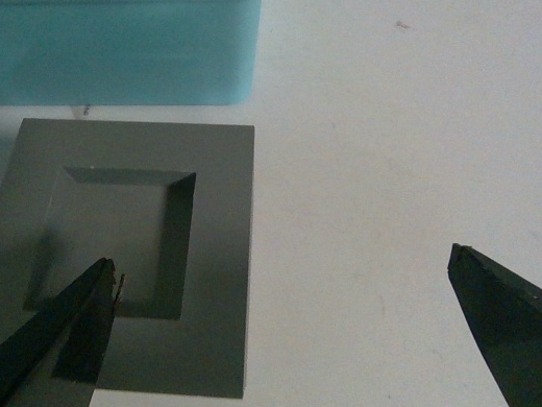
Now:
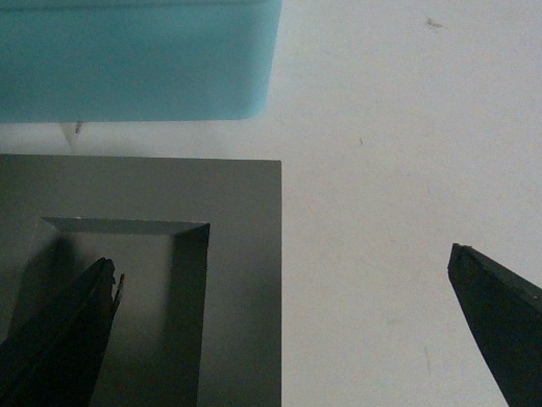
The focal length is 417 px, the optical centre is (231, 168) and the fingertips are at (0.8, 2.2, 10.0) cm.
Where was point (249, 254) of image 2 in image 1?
[226, 200]
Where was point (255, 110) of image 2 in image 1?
[241, 97]
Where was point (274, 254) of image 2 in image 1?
[246, 200]
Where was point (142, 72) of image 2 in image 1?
[141, 60]
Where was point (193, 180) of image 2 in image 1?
[183, 140]
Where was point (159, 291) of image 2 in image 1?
[154, 231]
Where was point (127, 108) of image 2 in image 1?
[129, 92]
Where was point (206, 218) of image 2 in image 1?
[193, 169]
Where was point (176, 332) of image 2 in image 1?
[166, 268]
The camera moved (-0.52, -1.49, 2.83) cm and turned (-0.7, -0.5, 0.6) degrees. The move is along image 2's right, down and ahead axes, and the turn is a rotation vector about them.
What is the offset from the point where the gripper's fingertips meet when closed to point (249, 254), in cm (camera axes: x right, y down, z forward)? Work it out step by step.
In image 1: (226, 200)
Lens distortion: small
Corrected for the turn = (226, 200) rotated by (0.7, 0.5, -0.6) degrees = (230, 195)
Disparity in y = 195 - 254 = -59 px
Pixels from centre = 195 - 168 = 27 px
Depth = (focal length * move down - pixels from centre * move ahead) / disparity = (417 * (-1.49) - 27 * 2.83) / (-59) = (-621.33 - 76.41) / (-59) = -697.74 / (-59) = 11.8 cm
Right of the camera = (x - centre x) * depth / focal length = (249 - 231) * 11.8 / 417 = 0.5 cm
Down from the camera = (y - centre y) * depth / focal length = (254 - 168) * 11.8 / 417 = 2.4 cm
From the fingertips = (right, down, depth) - fingertips = (0.5, 2.4, 11.8) - (0.8, 2.2, 10.0) = (-0.3, 0.2, 1.8) cm
Would closing now pinch that exact spot? maybe
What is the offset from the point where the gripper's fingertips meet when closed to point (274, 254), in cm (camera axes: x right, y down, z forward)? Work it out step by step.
In image 1: (246, 200)
Lens distortion: small
Corrected for the turn = (246, 200) rotated by (0.7, 0.5, -0.6) degrees = (250, 195)
Disparity in y = 195 - 254 = -59 px
Pixels from centre = 195 - 168 = 27 px
Depth = (focal length * move down - pixels from centre * move ahead) / disparity = (417 * (-1.49) - 27 * 2.83) / (-59) = (-621.33 - 76.41) / (-59) = -697.74 / (-59) = 11.8 cm
Right of the camera = (x - centre x) * depth / focal length = (274 - 231) * 11.8 / 417 = 1.2 cm
Down from the camera = (y - centre y) * depth / focal length = (254 - 168) * 11.8 / 417 = 2.4 cm
From the fingertips = (right, down, depth) - fingertips = (1.2, 2.4, 11.8) - (0.8, 2.2, 10.0) = (0.4, 0.2, 1.8) cm
Would closing now pinch that exact spot? maybe
